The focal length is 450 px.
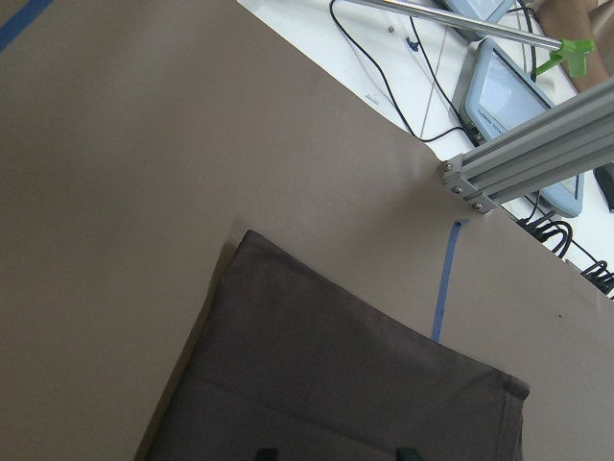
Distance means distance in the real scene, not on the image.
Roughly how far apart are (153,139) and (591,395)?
1.789 ft

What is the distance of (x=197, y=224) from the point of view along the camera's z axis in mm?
314

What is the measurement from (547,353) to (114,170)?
0.47m

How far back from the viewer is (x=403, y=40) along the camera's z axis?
698mm

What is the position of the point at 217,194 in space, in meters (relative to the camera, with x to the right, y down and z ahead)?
(-0.067, -0.029, 0.330)

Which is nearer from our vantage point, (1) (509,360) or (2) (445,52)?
(1) (509,360)

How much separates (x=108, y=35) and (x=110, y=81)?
3.8cm

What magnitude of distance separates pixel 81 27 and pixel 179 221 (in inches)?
5.98

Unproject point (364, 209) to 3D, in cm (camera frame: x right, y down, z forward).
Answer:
(5.1, -2.1, 40.5)

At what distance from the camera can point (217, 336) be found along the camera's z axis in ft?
0.98

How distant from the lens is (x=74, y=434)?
24.1cm

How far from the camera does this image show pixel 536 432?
0.45 meters

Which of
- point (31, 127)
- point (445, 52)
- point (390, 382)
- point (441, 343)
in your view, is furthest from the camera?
point (445, 52)

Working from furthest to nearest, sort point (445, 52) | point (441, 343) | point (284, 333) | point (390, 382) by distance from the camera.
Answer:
point (445, 52) → point (441, 343) → point (390, 382) → point (284, 333)

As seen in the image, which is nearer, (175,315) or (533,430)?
(175,315)

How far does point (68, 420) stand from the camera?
242mm

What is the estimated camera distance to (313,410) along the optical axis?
32.1cm

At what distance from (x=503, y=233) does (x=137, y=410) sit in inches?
16.50

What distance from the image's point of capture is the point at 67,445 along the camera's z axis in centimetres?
23.8

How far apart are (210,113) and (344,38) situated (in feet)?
1.16

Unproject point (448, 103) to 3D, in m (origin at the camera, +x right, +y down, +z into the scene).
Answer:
(0.226, -0.208, 0.715)

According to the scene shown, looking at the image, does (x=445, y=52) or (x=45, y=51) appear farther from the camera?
(x=445, y=52)

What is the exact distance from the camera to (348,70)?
0.61 m
